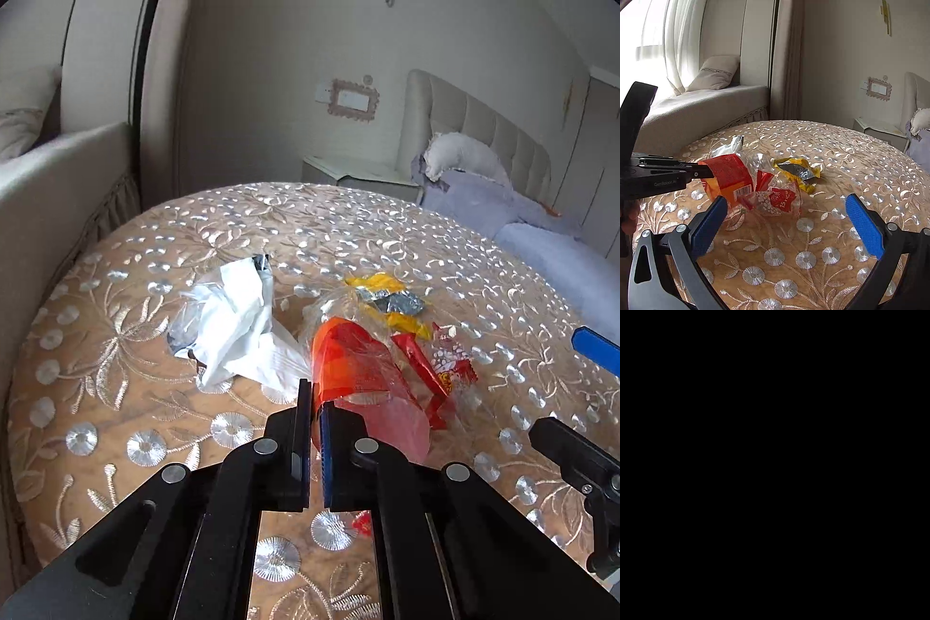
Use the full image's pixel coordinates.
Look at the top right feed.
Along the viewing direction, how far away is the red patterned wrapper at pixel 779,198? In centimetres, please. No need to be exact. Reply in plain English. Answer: In camera coordinates, the red patterned wrapper at pixel 779,198 has a depth of 18 cm.
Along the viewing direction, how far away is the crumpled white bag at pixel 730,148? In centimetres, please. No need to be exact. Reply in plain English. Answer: In camera coordinates, the crumpled white bag at pixel 730,148 has a depth of 26 cm.
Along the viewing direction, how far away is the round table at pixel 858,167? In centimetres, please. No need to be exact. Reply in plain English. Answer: In camera coordinates, the round table at pixel 858,167 has a depth of 31 cm.
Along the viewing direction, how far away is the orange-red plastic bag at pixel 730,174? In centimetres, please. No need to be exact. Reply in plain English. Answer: In camera coordinates, the orange-red plastic bag at pixel 730,174 has a depth of 17 cm.
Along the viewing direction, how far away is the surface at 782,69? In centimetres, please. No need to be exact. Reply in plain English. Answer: In camera coordinates, the surface at 782,69 has a depth of 81 cm.
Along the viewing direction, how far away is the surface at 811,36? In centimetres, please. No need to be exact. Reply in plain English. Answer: In camera coordinates, the surface at 811,36 has a depth of 100 cm.
